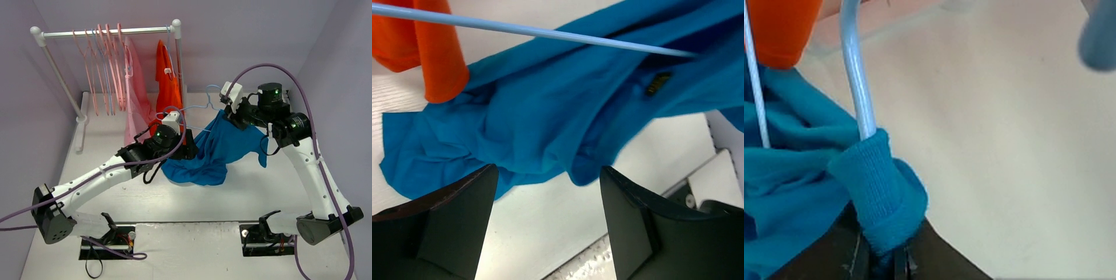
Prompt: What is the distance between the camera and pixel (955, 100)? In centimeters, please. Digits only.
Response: 55.3

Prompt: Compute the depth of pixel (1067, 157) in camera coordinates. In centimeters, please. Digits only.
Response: 59.4

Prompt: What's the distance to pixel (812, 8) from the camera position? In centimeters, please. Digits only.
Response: 33.8

